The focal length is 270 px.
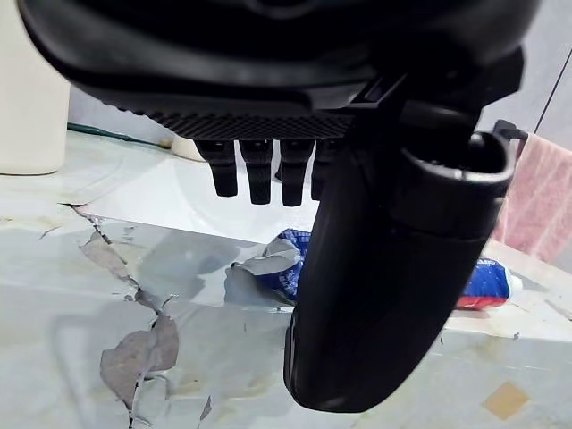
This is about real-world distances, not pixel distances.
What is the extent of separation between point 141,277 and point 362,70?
129 millimetres

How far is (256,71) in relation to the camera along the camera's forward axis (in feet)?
0.152

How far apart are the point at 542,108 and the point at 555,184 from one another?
20.2 cm

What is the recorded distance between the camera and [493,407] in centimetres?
18.9

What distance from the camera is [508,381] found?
0.183 meters

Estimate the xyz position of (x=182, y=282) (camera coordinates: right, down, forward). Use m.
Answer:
(-0.057, 0.027, 0.134)

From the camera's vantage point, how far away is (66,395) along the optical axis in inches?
4.90

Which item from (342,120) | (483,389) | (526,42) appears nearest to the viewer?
(342,120)

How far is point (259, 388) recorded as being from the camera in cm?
14.5

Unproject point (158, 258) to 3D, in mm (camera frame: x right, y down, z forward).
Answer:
(-76, 17, 147)

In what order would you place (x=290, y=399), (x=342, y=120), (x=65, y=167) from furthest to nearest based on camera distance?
(x=65, y=167) → (x=290, y=399) → (x=342, y=120)

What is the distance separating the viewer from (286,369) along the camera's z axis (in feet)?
0.247

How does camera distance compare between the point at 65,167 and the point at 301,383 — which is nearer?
the point at 301,383

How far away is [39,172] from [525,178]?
0.927 meters

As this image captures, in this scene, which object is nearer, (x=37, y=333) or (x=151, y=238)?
(x=37, y=333)

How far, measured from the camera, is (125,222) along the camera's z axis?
0.570 ft

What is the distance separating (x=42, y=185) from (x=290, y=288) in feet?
0.665

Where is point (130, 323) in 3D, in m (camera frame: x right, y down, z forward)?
(-0.074, 0.043, 0.120)

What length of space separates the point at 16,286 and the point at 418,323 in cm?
14.6

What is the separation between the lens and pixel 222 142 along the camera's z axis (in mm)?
106

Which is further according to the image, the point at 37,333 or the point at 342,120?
the point at 37,333

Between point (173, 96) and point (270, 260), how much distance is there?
0.296ft

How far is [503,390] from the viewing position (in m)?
0.185
